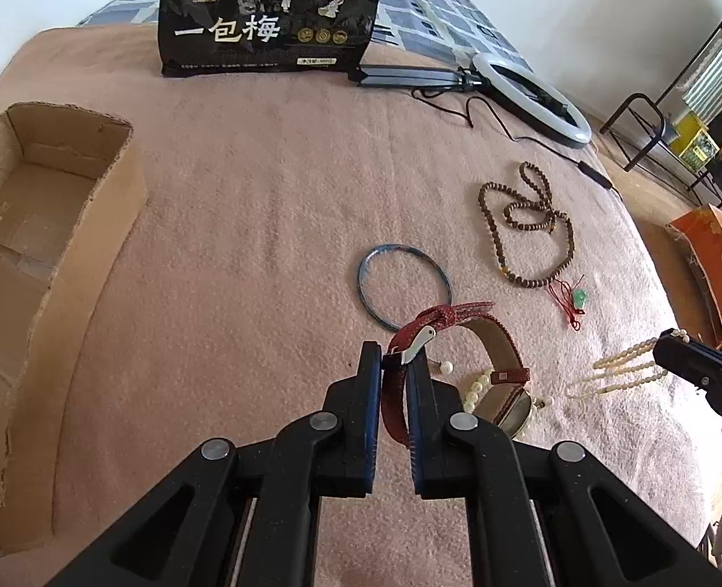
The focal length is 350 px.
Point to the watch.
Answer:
(480, 355)

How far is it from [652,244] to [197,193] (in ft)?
5.252

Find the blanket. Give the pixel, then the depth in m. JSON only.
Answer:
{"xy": [254, 226], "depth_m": 0.228}

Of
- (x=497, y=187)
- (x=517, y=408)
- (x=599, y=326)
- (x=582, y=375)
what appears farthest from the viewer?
(x=497, y=187)

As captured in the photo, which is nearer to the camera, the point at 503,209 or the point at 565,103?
the point at 503,209

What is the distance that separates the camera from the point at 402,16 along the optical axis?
0.569 m

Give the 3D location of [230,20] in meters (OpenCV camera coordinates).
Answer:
(-0.139, -0.266, 0.248)

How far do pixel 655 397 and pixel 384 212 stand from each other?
34.7cm

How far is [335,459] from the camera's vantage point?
7.4cm

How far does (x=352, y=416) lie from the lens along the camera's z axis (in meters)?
0.085

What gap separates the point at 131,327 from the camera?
0.570ft

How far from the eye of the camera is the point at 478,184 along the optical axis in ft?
1.051

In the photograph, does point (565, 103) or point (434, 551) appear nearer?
point (434, 551)

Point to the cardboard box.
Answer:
[23, 271]

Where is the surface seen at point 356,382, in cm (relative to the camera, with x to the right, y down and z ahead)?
(-0.2, 2.6, 9.8)

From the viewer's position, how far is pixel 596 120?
5.154 feet

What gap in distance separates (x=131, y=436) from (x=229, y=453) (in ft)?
0.428

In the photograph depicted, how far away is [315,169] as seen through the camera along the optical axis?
0.876 feet

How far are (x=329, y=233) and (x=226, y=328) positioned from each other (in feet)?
0.324

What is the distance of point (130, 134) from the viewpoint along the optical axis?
154 mm
